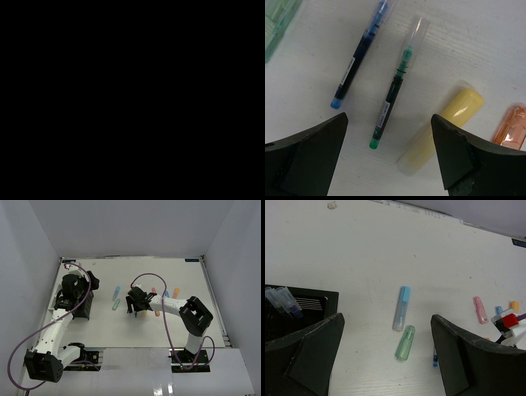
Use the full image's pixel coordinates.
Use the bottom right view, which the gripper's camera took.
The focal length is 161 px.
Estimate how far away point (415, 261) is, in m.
0.471
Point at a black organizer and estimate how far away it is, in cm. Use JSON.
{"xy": [309, 299], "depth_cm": 23.9}
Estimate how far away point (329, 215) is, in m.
0.421
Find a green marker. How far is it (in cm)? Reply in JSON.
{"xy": [406, 343], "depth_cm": 37.8}
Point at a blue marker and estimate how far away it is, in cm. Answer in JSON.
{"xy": [401, 307], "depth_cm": 40.0}
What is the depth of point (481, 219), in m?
0.627
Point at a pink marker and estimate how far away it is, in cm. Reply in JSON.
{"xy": [480, 309], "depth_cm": 48.7}
